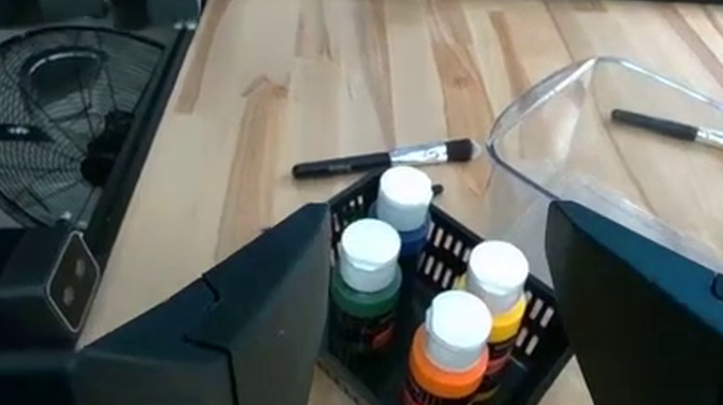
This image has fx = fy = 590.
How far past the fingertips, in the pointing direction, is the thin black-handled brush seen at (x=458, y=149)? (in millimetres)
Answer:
Around 331mm to go.
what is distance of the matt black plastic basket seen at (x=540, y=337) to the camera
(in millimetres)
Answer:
Its depth is about 319mm.
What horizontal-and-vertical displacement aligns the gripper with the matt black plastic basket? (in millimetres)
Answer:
It needs 67mm right and 160mm down.
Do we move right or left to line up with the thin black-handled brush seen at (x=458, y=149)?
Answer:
That's right.
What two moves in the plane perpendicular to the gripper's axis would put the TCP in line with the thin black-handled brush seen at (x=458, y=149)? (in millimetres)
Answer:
Move 35mm right and 116mm down.
